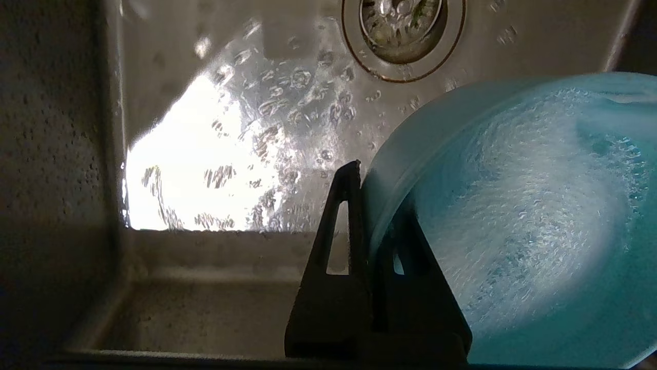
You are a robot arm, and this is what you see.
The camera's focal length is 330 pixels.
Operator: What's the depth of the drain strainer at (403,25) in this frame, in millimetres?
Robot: 297mm
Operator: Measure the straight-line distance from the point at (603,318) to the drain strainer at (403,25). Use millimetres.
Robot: 260mm
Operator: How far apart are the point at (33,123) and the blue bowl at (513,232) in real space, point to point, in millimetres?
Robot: 265mm
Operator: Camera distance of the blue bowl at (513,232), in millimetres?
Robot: 154mm
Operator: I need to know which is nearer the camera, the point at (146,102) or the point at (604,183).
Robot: the point at (604,183)
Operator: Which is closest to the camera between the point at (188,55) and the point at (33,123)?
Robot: the point at (33,123)
